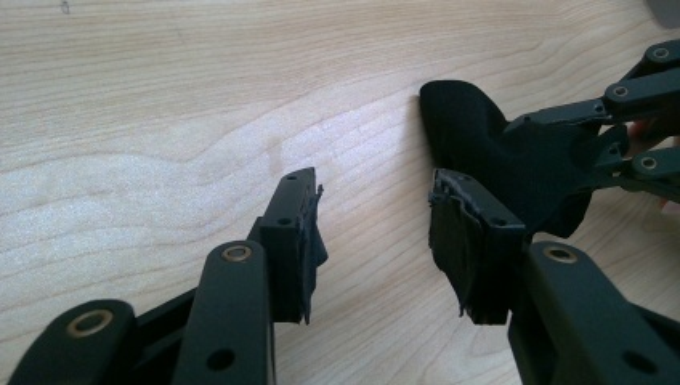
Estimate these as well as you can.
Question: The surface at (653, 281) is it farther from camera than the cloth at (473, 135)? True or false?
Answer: True.

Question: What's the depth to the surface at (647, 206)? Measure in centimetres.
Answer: The surface at (647, 206) sits about 22 cm away.

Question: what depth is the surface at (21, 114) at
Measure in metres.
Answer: It's roughly 0.11 m from the lens.

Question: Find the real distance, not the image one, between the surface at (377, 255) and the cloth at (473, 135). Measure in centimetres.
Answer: About 7 cm apart.

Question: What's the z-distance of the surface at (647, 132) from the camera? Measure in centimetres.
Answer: 16 cm or so.

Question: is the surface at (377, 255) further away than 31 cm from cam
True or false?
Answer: False.

